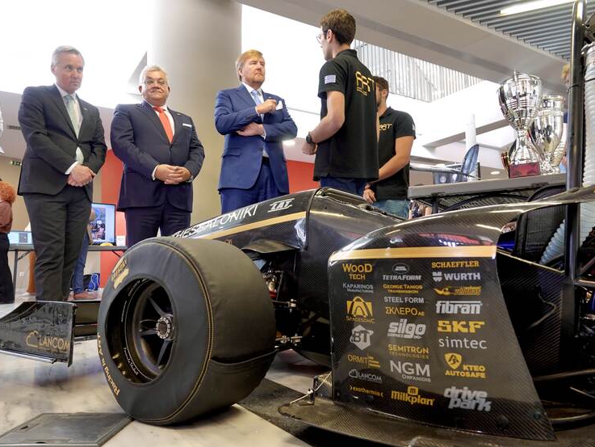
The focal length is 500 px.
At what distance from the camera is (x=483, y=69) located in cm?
852

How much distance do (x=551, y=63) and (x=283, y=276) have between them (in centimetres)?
839

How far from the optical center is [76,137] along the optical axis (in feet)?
10.2

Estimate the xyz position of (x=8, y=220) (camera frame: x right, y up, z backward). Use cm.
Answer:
(-359, 4, -622)

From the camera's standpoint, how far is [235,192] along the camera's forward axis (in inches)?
115

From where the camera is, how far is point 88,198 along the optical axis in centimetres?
307

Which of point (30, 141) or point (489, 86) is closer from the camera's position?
point (30, 141)

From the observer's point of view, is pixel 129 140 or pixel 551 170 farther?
pixel 129 140

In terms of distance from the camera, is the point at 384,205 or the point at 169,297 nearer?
the point at 169,297

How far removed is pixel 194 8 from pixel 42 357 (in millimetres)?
4210

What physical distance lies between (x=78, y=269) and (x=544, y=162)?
550 centimetres

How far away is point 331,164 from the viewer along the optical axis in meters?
2.57

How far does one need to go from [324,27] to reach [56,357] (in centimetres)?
205

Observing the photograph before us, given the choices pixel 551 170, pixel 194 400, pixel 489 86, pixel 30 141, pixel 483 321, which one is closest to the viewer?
pixel 483 321

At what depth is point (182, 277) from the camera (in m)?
1.46

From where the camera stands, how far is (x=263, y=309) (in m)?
1.54

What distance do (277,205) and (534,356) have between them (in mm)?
1097

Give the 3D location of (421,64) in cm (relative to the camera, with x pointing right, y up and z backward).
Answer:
(327, 419, -1309)

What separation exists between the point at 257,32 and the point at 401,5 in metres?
4.59

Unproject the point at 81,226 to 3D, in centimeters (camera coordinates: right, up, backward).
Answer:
(-130, -2, -300)

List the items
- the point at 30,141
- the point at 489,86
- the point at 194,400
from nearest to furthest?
the point at 194,400 < the point at 30,141 < the point at 489,86

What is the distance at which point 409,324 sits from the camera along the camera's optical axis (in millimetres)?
1235

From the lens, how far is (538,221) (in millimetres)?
1361
